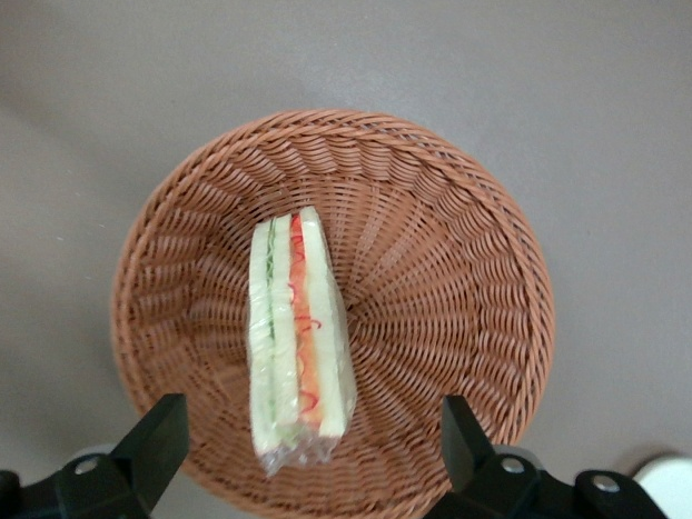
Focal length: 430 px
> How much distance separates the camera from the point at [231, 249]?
12.7 inches, roughly.
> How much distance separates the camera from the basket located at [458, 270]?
12.5 inches, roughly.
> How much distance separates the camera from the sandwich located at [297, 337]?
9.5 inches, roughly.
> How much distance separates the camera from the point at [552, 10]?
11.7 inches, roughly.
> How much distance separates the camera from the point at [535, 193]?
12.5 inches, roughly.
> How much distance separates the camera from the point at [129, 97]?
12.5 inches, roughly.
